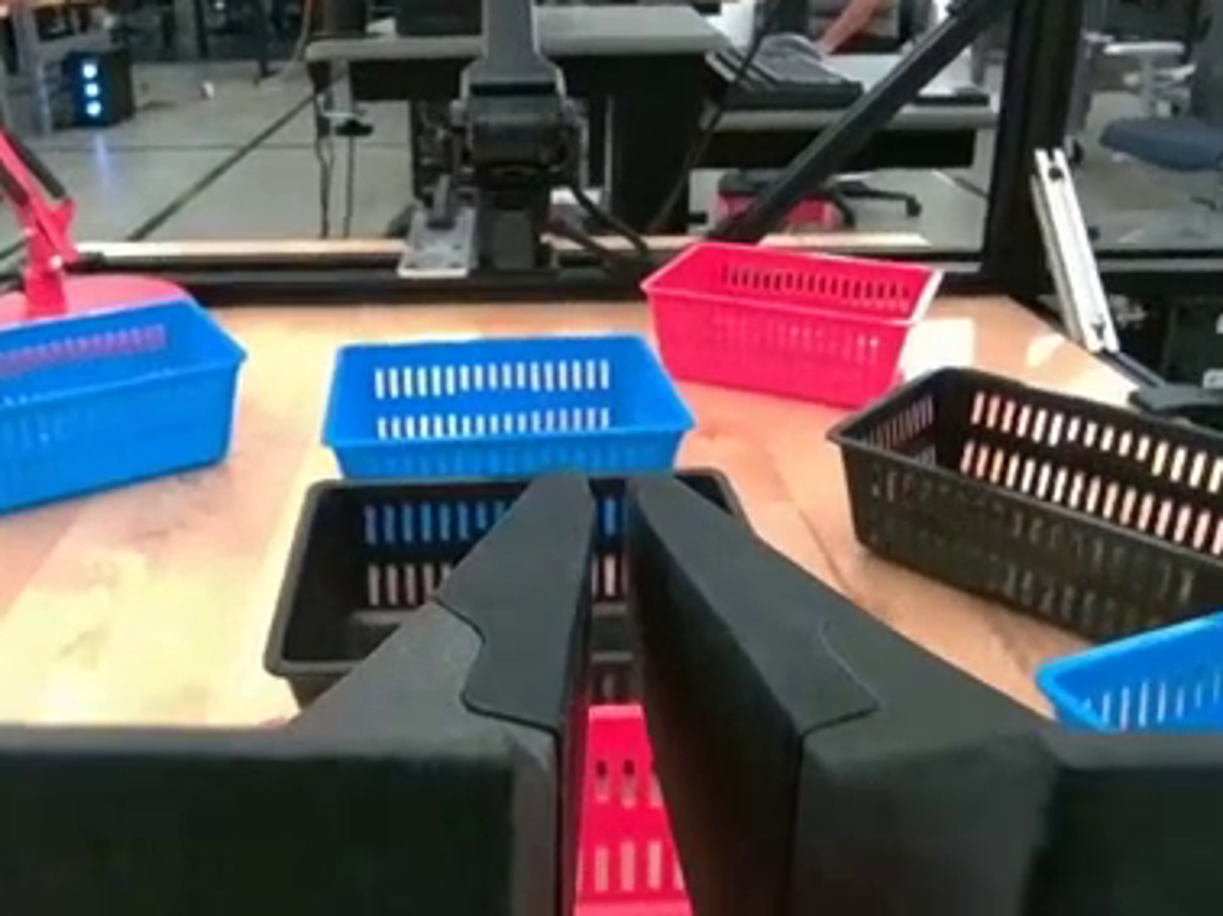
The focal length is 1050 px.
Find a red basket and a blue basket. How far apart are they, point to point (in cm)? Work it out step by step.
Red basket: at (784, 322), depth ≈ 57.4 cm
Blue basket: at (56, 409), depth ≈ 47.1 cm
Difference across the image ≈ 35.8 cm
Depth difference = 57.4 − 47.1 = 10.3 cm
Total distance = √(difference across the image² + depth difference²) = √(35.8² + 10.3²) = 37.3 cm
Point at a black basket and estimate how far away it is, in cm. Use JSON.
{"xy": [1091, 532], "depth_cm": 36.1}
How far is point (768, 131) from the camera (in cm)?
110.6
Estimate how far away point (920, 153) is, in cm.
111.0
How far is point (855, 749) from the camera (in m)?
0.055
